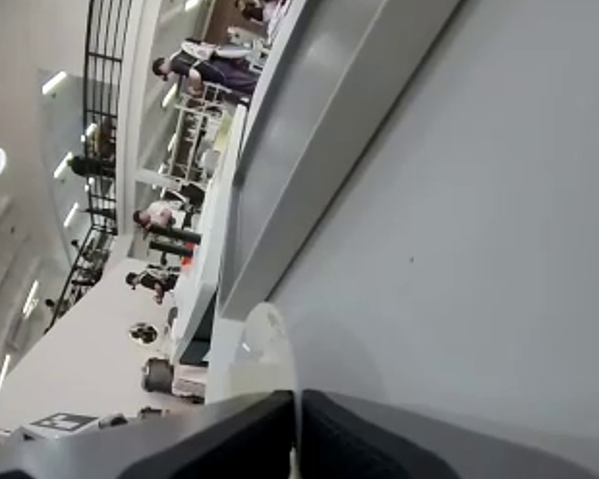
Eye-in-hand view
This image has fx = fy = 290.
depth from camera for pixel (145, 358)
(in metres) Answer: 4.230
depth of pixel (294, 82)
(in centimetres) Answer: 30.4
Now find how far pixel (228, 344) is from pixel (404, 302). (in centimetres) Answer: 29.6
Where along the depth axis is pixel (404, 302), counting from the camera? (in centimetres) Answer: 10.8
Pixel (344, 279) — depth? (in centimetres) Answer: 15.1
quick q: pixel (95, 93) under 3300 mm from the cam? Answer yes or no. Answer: No.
